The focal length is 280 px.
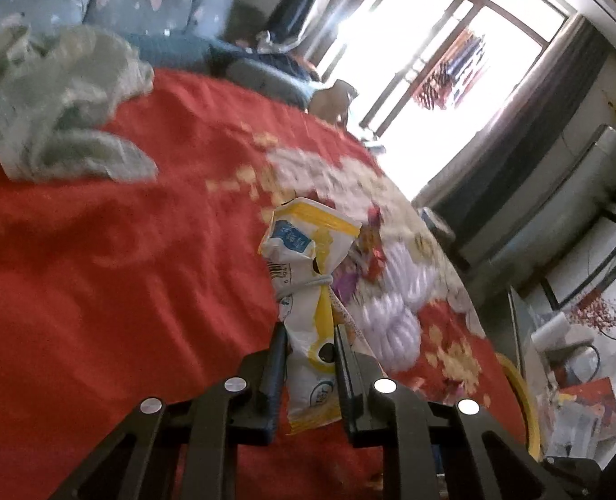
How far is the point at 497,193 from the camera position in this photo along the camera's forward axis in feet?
5.510

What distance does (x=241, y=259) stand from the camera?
195mm

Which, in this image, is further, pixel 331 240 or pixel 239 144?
pixel 239 144

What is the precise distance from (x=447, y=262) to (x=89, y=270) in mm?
432

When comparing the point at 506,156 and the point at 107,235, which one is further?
the point at 506,156

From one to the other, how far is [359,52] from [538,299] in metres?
2.573

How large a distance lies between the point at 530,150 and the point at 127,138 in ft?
7.329

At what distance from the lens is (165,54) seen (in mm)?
1225

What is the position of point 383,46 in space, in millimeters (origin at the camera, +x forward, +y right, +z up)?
(1984, 690, 1895)

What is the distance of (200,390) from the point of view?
116 mm

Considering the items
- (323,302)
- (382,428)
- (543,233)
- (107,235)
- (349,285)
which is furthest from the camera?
(543,233)

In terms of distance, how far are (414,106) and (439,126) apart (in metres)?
0.364

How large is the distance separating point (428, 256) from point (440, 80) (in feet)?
9.299

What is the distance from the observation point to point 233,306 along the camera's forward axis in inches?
6.47

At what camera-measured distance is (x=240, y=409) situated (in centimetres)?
6.7

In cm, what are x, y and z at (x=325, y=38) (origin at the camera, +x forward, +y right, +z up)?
(213.4, 16.2, 208.6)

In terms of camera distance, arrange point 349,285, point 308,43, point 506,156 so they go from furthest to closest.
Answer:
point 308,43 → point 506,156 → point 349,285

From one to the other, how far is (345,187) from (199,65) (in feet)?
5.984

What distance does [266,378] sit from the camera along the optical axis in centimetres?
7.8

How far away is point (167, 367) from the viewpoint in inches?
4.53

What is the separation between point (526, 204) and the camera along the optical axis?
158.4cm

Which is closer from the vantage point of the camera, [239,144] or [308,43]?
[239,144]

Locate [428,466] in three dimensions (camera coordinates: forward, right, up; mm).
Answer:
(42, 26, -47)
